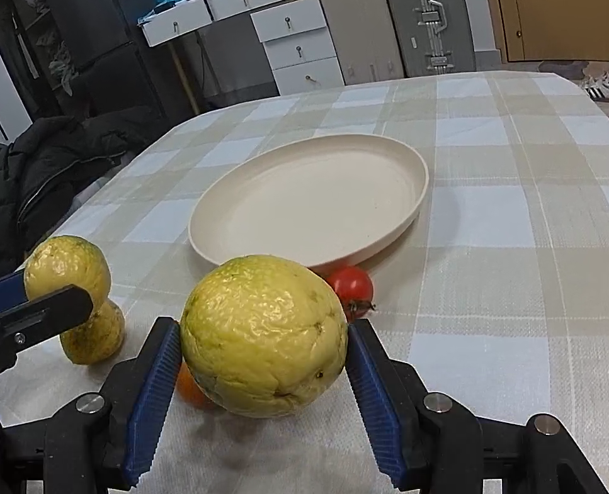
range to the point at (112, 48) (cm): 187.0
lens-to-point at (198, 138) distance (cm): 57.4
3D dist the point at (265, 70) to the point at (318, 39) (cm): 61.1
